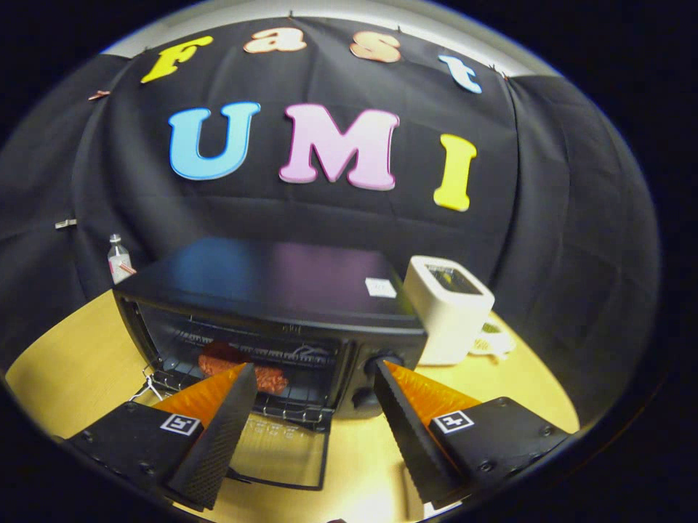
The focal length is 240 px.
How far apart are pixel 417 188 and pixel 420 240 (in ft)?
0.661

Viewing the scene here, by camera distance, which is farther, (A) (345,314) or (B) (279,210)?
(B) (279,210)

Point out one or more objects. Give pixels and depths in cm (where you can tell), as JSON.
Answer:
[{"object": "control knobs", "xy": [367, 399], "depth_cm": 20.8}, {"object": "white toaster", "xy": [449, 309], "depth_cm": 34.4}, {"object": "wooden table", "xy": [68, 363]}, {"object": "small bottle", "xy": [118, 259], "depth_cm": 38.3}, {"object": "toaster oven", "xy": [278, 320], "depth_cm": 18.3}, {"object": "black cloth wall", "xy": [568, 240]}]

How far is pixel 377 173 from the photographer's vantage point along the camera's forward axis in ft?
2.300

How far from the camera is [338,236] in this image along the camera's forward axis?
0.746 meters

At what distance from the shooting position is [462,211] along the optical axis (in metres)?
0.785

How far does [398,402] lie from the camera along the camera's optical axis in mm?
92

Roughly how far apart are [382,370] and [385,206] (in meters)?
0.672

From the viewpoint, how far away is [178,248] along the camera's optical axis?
67.7cm

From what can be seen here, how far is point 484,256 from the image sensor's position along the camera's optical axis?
86.5cm

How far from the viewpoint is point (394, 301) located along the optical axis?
0.781 ft

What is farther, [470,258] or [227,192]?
[470,258]

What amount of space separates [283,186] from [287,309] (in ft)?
1.941

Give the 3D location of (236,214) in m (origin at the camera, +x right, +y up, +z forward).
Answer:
(-0.352, 0.176, 0.685)

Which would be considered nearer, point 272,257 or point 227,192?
point 272,257

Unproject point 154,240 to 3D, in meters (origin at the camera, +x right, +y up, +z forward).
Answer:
(-0.688, 0.097, 0.643)

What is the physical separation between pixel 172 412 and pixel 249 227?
2.348ft

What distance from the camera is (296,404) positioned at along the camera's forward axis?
0.753 feet
